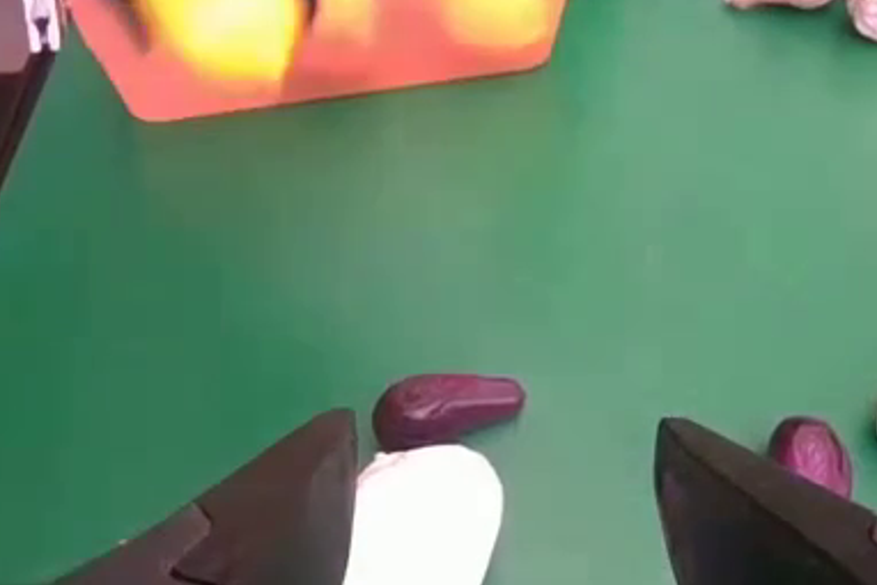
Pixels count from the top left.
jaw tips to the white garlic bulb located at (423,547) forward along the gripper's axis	0.084 meters
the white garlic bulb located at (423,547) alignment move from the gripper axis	0.016 meters to the left, then 0.085 meters down
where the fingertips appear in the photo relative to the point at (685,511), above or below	above
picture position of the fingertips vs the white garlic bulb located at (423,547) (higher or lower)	higher
